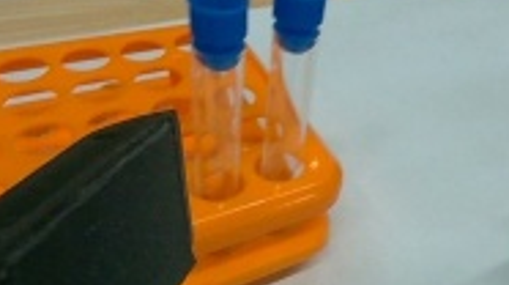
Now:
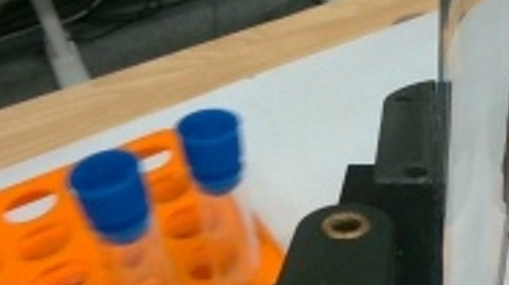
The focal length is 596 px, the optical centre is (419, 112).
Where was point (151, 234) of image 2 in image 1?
[238, 70]
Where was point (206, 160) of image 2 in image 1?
[296, 14]
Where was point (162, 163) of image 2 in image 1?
hidden
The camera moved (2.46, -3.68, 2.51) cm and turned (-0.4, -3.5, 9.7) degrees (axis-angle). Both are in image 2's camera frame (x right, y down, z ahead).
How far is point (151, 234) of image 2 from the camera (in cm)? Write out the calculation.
Same point in image 1: (238, 70)
Lens distortion: small
Corrected for the turn = (238, 70) rotated by (0.4, 3.5, -9.7) degrees = (272, 94)
Shift in y = 94 - 234 = -140 px
Pixels from centre = 94 - 112 = -18 px
Depth = (focal length * move down - pixels from centre * move ahead) / shift = (596 * (-3.68) - (-18) * 2.51) / (-140) = (-2193.28 - (-45.18)) / (-140) = -2148.1 / (-140) = 15.3 cm
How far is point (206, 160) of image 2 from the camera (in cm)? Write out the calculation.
Same point in image 1: (296, 14)
Lens distortion: small
Corrected for the turn = (296, 14) rotated by (0.4, 3.5, -9.7) degrees = (318, 30)
Shift in y = 30 - 160 = -130 px
Pixels from centre = 30 - 112 = -82 px
Depth = (focal length * move down - pixels from centre * move ahead) / shift = (596 * (-3.68) - (-82) * 2.51) / (-130) = (-2193.28 - (-205.82)) / (-130) = -1987.46 / (-130) = 15.3 cm
